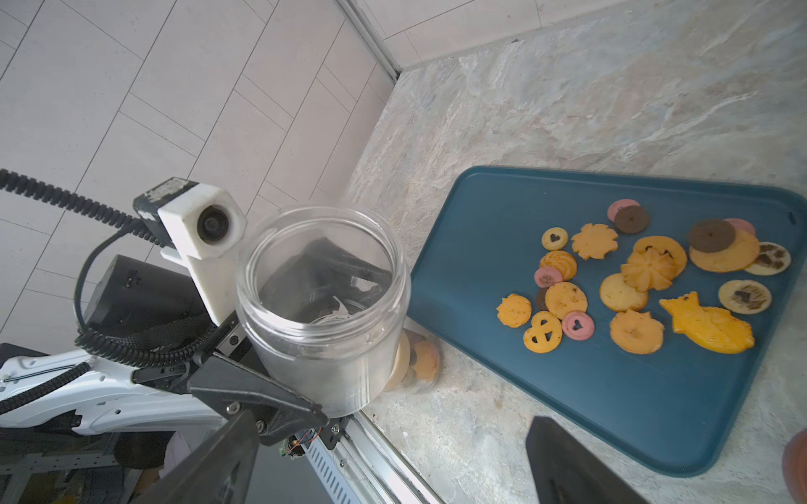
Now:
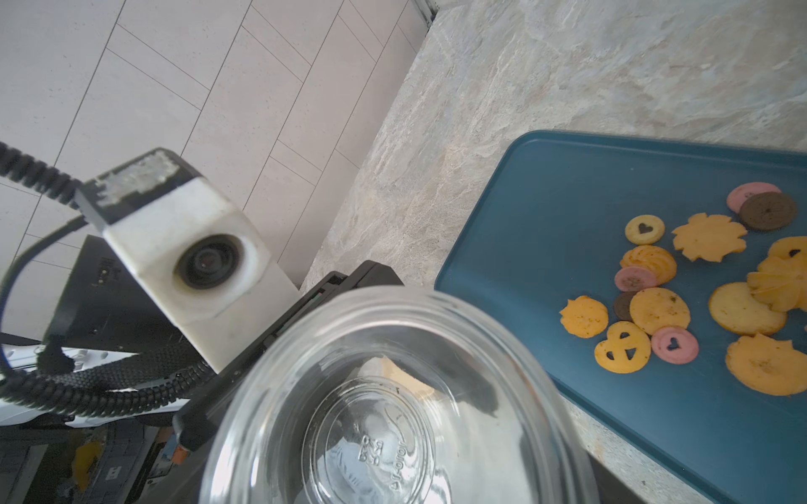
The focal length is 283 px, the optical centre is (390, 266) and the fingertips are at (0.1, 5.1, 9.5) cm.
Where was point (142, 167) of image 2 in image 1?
[168, 185]
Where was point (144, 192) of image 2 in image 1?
[173, 193]
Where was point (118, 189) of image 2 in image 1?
[158, 194]
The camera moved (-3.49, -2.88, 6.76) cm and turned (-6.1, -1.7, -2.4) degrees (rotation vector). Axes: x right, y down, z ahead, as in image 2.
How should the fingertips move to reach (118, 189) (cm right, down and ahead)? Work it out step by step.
Same point in image 1: (158, 194)
Lens distortion: small
With the camera's turn undone = (158, 194) rotated by (6.1, 1.7, 2.4) degrees = (168, 153)
Shift in x = 168 - 118 = 50 px
Pixels from centre = 168 - 390 = -222 px
Depth = (focal length · move right - pixels from centre · move ahead) / shift = (283 · (-3.49) - (-222) · 6.76) / 50 = (-987.67 - (-1500.72)) / 50 = 513.05 / 50 = 10.3 cm
Right of the camera ≈ -9.9 cm
Down from the camera ≈ -2.6 cm
From the fingertips = (right, down, depth) - fingertips = (-9.9, -2.6, 10.3) - (0.1, 5.1, 9.5) = (-10.0, -7.7, 0.8) cm
Would the fingertips close on that exact spot? no
